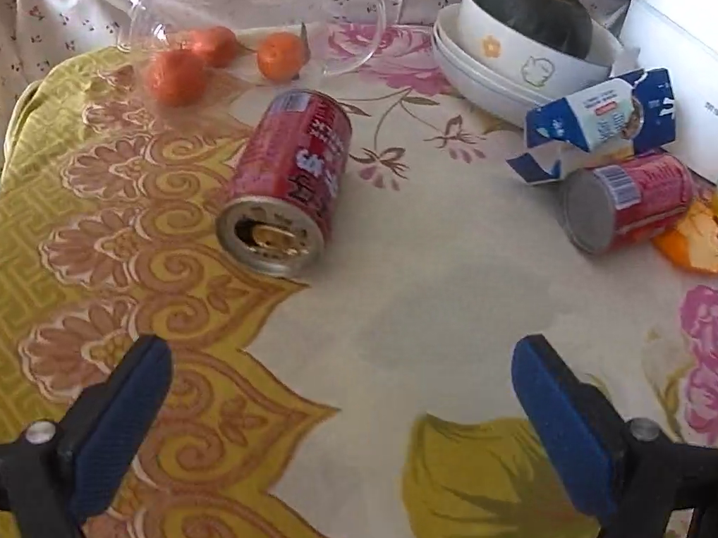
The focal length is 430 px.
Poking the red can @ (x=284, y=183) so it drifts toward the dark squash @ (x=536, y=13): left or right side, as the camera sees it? left
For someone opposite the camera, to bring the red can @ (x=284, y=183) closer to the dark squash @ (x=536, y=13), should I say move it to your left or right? left
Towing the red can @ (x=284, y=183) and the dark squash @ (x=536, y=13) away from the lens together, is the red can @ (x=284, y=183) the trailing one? yes
